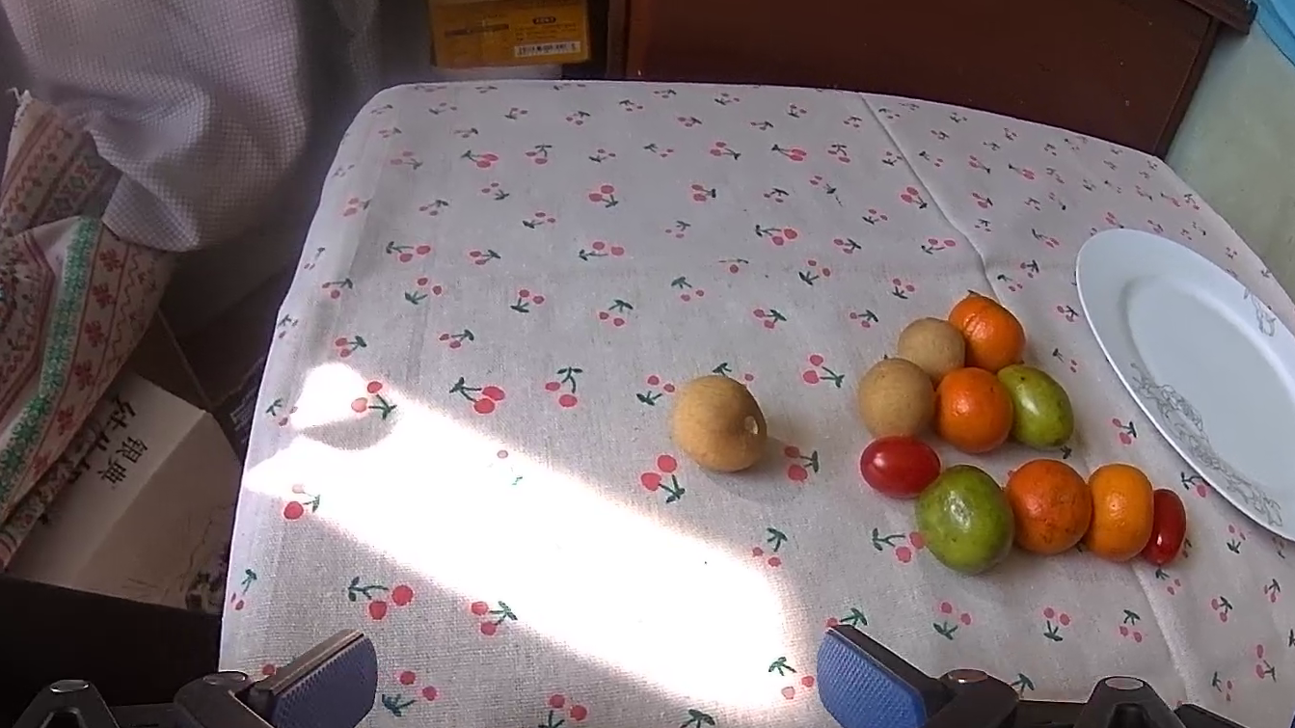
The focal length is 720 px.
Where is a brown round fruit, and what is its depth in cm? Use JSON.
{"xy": [714, 424], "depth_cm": 20.5}
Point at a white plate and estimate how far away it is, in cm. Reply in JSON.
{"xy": [1202, 355], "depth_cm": 26.7}
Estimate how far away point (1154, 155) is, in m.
0.416
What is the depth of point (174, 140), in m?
0.373
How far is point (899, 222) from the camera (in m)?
0.308
